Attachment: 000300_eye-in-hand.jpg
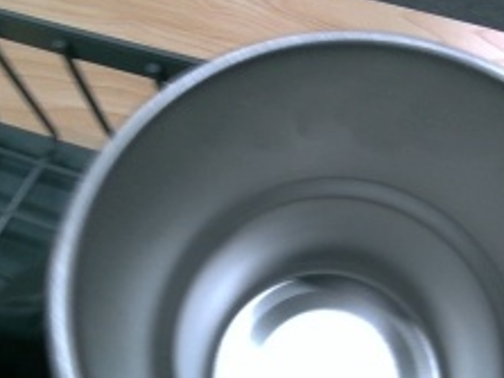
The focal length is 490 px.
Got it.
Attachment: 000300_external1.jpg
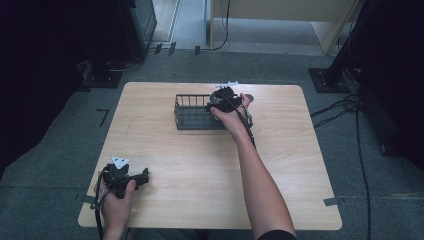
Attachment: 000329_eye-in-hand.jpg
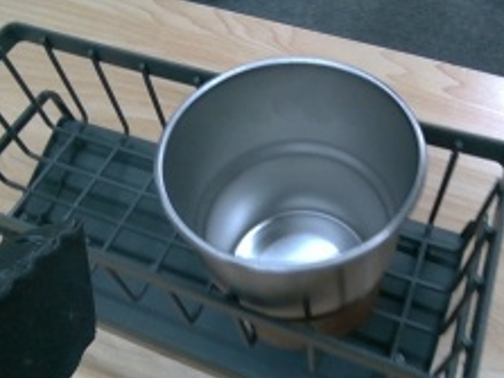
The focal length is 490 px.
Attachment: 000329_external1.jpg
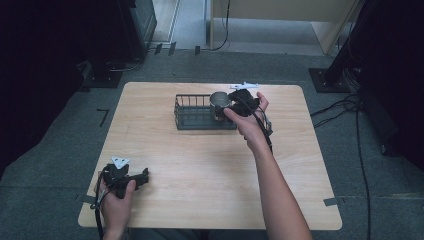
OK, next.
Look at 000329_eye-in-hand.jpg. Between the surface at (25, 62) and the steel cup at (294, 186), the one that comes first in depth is the steel cup at (294, 186).
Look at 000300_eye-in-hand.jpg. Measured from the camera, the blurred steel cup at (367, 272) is 10 cm away.
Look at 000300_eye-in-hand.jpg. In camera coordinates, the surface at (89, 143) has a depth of 25 cm.
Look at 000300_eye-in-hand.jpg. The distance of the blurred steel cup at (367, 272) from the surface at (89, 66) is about 22 cm.
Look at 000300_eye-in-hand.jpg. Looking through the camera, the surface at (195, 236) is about 8 cm away.
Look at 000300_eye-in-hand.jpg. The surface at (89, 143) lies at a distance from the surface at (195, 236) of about 18 cm.
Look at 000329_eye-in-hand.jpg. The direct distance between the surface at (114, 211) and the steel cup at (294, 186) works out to 11 cm.
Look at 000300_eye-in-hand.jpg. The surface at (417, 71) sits 7 cm from the camera.
